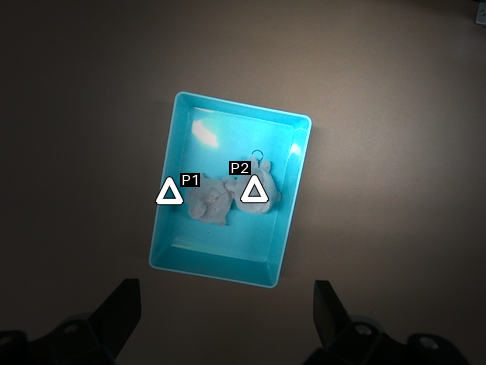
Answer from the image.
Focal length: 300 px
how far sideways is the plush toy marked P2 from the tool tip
right: 0.027 m
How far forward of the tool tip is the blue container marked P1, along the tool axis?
0.417 m
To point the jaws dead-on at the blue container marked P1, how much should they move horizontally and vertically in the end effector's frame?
left: 0.139 m, up: 0.017 m
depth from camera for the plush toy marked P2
0.554 m
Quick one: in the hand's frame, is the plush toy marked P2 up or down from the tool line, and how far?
up: 0.023 m
